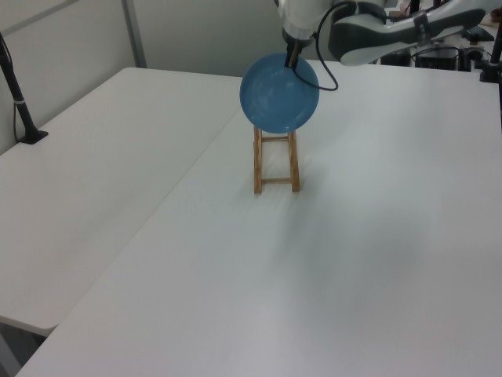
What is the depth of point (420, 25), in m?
0.808
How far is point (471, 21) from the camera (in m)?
0.796
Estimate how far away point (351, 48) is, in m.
0.844
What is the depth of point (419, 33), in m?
0.814
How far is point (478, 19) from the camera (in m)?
0.797
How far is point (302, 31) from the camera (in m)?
0.944
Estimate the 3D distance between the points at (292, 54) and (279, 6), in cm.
12.3
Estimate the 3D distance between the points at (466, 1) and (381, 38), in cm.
14.1
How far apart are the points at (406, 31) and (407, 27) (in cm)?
0.8
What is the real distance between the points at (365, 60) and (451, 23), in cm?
15.1
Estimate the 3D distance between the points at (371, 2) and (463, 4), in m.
0.150
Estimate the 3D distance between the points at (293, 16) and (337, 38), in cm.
11.4
